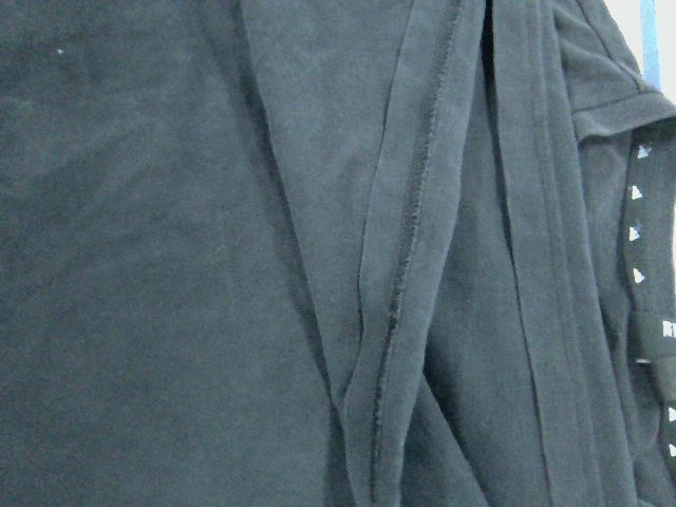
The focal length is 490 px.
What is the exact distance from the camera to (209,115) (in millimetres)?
198

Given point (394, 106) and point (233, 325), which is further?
point (394, 106)

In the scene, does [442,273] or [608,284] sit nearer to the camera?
[442,273]

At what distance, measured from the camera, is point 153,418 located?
0.176 m

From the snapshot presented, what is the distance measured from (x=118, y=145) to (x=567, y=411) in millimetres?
205

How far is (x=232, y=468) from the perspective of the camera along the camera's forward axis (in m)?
0.177

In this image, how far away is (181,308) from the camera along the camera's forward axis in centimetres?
18.4

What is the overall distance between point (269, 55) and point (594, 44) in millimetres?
160

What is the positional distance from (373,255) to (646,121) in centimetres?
14.5

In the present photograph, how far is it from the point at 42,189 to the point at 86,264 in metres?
0.033

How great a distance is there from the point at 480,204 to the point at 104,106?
15.8 cm

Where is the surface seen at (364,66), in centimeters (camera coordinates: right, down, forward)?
(1.1, -8.1, 21.2)

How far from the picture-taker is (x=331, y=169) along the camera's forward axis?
19.3 cm

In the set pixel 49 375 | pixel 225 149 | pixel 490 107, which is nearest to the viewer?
pixel 49 375

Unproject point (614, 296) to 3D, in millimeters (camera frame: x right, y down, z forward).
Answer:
(123, 20, 218)

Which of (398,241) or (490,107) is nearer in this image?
(398,241)

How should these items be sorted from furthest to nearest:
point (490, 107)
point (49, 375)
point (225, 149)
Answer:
point (490, 107), point (225, 149), point (49, 375)

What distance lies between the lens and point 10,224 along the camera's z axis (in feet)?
0.585

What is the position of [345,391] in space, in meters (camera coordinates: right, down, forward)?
(0.003, 0.054, 0.188)

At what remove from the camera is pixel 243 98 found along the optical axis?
0.663ft

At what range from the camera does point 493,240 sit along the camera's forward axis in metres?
0.207

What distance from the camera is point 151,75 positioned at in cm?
19.7

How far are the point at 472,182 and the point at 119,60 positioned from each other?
0.504 ft
